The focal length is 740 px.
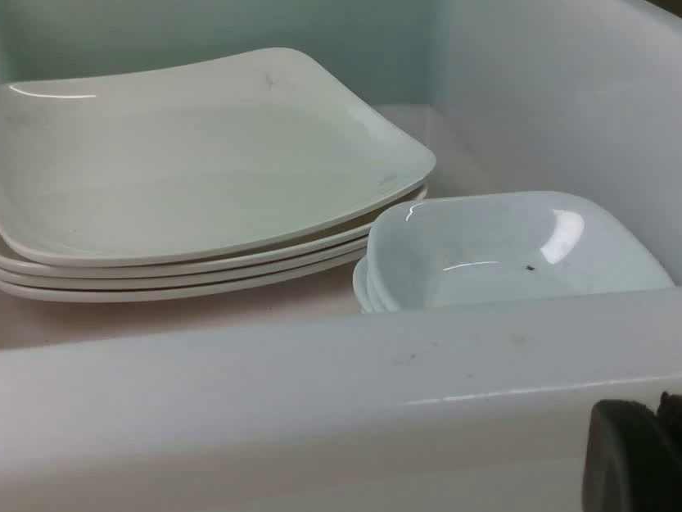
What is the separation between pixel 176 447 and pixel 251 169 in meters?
0.355

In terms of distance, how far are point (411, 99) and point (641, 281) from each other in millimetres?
354

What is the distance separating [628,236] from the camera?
331mm

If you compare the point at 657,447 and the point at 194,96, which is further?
the point at 194,96

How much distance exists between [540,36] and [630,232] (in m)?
0.161

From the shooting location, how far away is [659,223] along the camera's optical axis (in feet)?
1.107

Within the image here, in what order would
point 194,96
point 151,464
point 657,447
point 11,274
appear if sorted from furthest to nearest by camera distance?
1. point 194,96
2. point 11,274
3. point 151,464
4. point 657,447

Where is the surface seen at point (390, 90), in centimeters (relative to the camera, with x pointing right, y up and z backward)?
(4.2, 13.8, -61.7)

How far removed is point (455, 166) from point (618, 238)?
0.690 ft

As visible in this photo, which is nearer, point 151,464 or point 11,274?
point 151,464

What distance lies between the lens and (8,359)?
0.134 m

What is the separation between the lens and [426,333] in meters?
0.140

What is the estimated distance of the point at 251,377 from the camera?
128 millimetres

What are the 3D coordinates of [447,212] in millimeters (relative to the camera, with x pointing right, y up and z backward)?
(53, 21, -363)

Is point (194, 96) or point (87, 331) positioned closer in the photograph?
point (87, 331)

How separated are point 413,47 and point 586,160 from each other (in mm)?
245

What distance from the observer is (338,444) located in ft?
0.412

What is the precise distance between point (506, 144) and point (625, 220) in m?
0.144

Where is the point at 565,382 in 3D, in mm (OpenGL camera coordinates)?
(41, -23, -134)

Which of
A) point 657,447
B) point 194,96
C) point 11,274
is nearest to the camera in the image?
point 657,447

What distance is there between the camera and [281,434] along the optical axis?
12.3cm

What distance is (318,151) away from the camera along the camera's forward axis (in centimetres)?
47.7

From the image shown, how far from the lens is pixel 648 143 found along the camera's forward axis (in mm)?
342
